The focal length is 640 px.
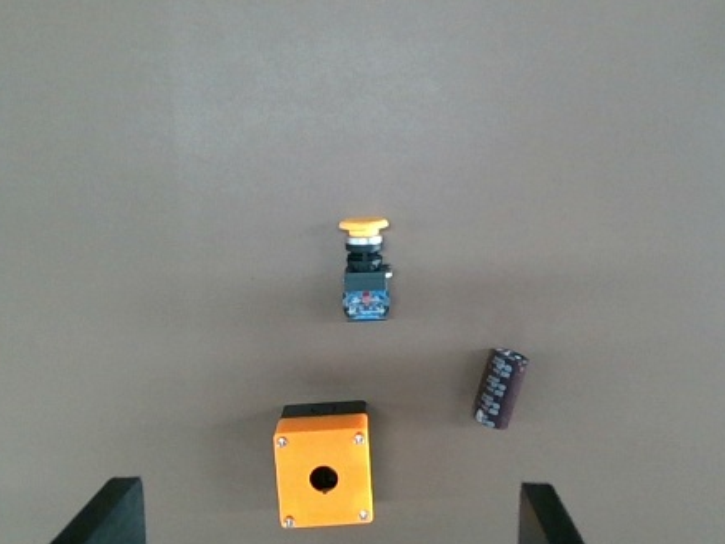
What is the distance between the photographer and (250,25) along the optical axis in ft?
1.636

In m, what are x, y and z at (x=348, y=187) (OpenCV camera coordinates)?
(-0.011, -0.068, 0.519)

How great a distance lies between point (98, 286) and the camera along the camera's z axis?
531mm

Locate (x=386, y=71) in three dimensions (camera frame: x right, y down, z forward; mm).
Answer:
(19, -159, 504)

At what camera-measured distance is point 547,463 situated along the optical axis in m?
0.557

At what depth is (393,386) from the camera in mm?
546

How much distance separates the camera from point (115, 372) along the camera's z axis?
0.543 meters

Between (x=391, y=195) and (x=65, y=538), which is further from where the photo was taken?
(x=391, y=195)

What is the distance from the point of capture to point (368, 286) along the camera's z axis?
50.4 cm

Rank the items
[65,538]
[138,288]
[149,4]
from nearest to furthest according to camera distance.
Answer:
[65,538] → [149,4] → [138,288]

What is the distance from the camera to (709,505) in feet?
1.851

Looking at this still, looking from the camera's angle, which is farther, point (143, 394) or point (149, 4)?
point (143, 394)

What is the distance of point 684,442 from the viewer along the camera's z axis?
1.821 ft

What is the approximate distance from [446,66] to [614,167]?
0.161m

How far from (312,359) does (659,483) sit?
0.328m

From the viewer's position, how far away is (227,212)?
20.55 inches

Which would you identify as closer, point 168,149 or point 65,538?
point 65,538

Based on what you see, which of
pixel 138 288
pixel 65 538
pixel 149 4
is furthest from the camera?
pixel 138 288

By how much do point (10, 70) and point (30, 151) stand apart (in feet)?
0.209

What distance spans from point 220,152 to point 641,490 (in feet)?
1.527

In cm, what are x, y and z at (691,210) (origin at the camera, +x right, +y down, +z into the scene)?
(27.3, -5.1, 52.3)

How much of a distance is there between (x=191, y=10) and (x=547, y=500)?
47.4 cm

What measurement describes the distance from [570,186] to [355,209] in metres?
0.177
